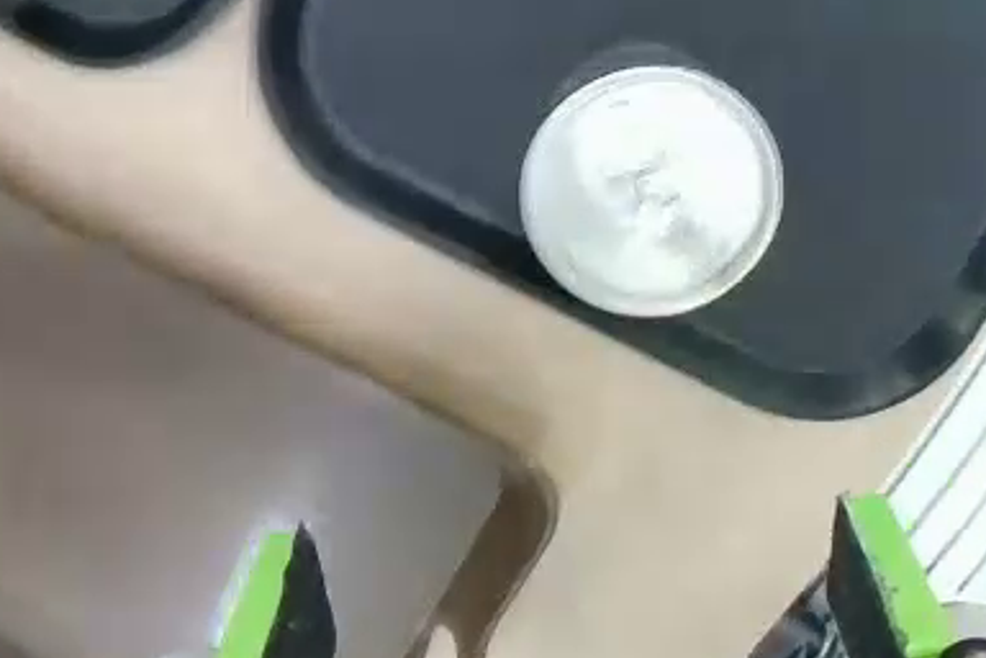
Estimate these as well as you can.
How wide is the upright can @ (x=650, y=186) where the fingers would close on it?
5.2 centimetres

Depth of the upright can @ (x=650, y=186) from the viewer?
18.3 centimetres

